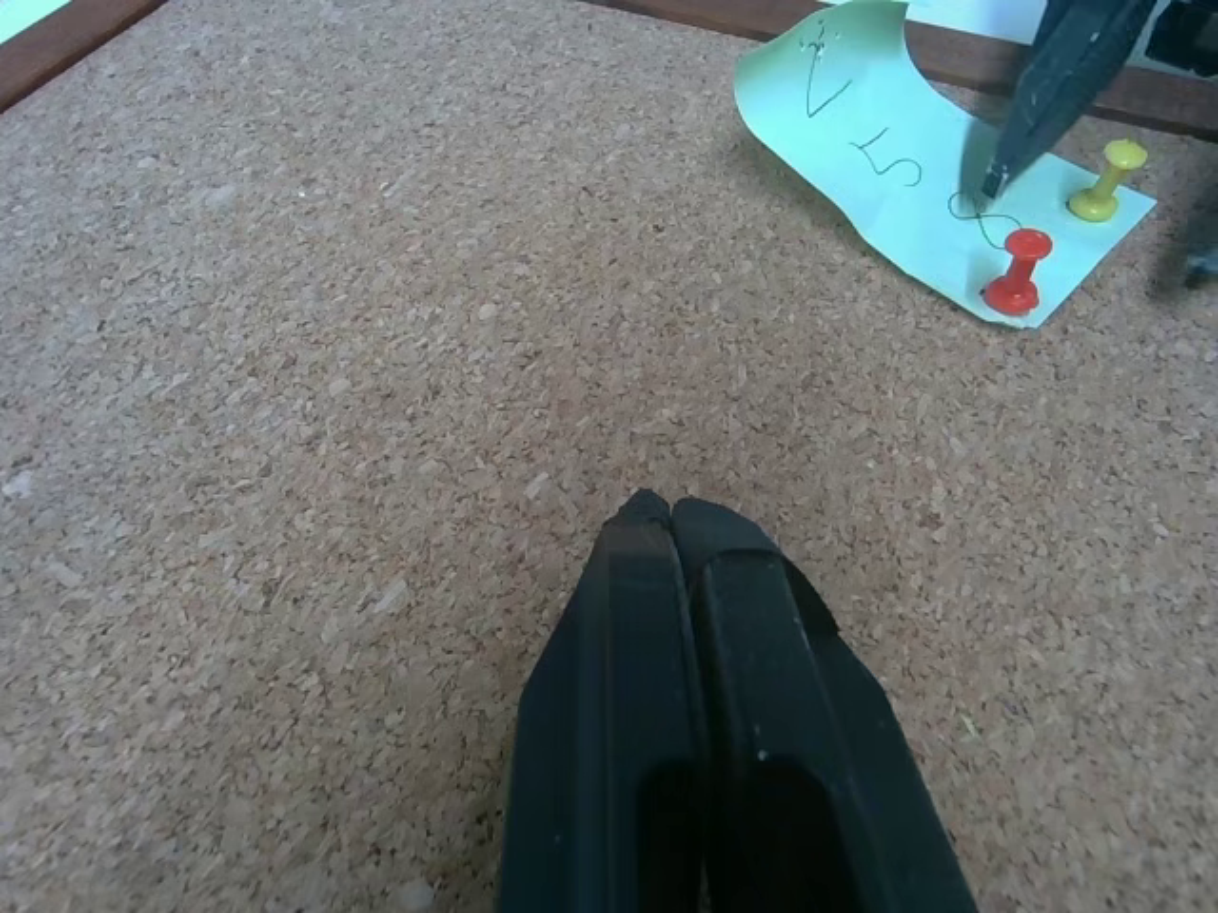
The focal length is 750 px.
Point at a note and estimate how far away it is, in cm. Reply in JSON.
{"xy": [834, 96], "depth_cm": 14.7}
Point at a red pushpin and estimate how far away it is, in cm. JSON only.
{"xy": [1013, 295], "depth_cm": 12.5}
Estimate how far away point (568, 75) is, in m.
0.166
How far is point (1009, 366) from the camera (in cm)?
12.1
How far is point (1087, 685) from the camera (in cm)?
9.4
